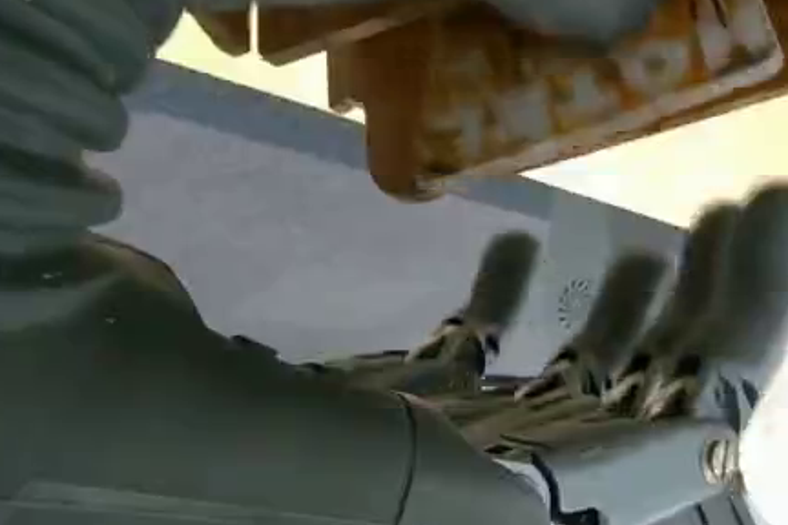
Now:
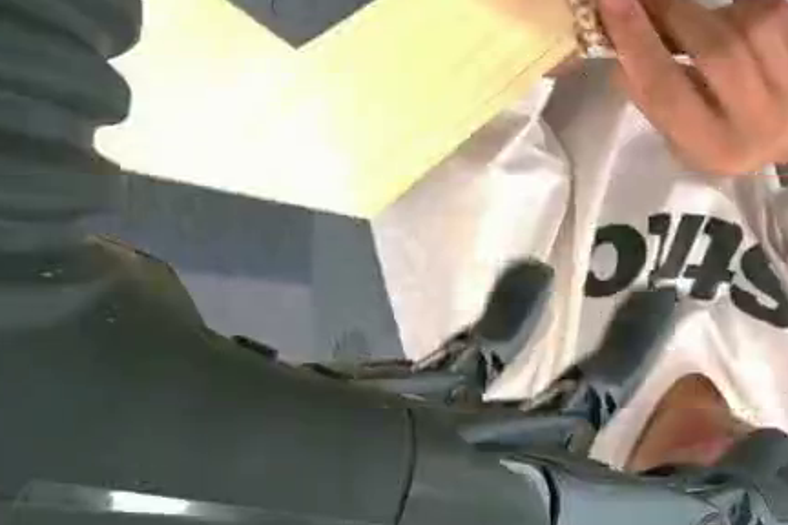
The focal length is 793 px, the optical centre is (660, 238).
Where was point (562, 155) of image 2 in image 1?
out of view
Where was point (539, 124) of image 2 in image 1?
out of view
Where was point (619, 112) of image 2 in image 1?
out of view
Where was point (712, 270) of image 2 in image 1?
out of view
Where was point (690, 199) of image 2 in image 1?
out of view
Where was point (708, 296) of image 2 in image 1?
out of view
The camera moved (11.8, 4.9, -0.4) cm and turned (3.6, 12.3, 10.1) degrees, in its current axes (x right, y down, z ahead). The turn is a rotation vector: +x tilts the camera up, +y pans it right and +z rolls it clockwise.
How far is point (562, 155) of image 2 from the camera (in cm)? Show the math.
Same point in image 1: out of view, so can't triangulate
Depth ≈ 59.3 cm
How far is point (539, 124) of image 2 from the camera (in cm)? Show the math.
Same point in image 1: out of view, so can't triangulate
Depth ≈ 55.9 cm
